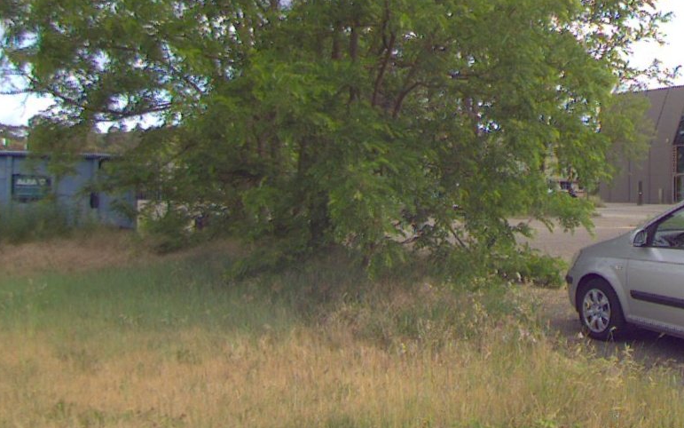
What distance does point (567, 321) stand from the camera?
27.6 ft

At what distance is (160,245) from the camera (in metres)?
11.2

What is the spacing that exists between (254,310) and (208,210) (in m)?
4.74

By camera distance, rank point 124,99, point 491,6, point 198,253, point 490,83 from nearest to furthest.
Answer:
point 491,6 < point 490,83 < point 198,253 < point 124,99

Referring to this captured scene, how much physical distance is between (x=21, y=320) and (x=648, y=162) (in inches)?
2890

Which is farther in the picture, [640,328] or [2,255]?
[2,255]

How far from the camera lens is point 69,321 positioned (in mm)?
8223

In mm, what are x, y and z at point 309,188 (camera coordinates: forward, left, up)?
(10330, 348, 293)

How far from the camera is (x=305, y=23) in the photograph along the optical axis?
944cm

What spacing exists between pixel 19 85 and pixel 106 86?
1.24m

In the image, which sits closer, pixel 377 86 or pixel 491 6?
pixel 491 6

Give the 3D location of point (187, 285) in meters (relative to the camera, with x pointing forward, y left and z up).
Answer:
(9.40, 1.55, -0.70)

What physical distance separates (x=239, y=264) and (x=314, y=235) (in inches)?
35.2

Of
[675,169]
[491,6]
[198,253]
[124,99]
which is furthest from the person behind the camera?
[675,169]

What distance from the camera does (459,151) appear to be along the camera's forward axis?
10.3 meters

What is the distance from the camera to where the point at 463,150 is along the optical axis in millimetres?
10798

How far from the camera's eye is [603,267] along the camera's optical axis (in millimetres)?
7733

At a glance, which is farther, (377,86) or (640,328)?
(377,86)

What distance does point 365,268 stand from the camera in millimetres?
9256

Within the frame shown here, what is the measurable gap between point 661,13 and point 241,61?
6.50 metres

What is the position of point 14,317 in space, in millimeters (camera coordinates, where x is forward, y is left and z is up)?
(8435, 2905, -886)

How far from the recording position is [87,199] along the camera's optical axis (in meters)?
17.7

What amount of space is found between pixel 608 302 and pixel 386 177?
7.98ft
